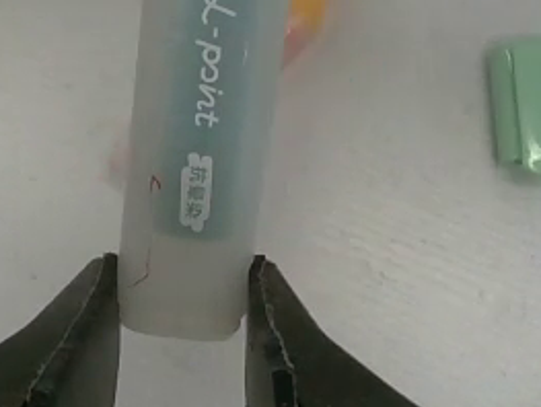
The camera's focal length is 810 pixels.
The green highlighter at (x=214, y=79) — depth?
13.0 centimeters
What's the z-distance of pixel (x=29, y=190) from the camera?
27.5 centimeters
depth from camera for pixel (x=529, y=243)
25.8 centimeters
Say how far the green highlighter at (x=214, y=79) is from pixel (x=513, y=344).
16.3 centimeters
What's the range from the camera to pixel (x=348, y=155)?
26.7 centimeters
Tell me how far into the scene pixel (x=500, y=266) sits, measured from the camera.
25.8 centimeters
How far is pixel (x=348, y=155) away from pixel (x=29, y=190)?
11.0 centimeters
How much distance separates the camera from pixel (x=513, y=344)?
25.4 centimeters
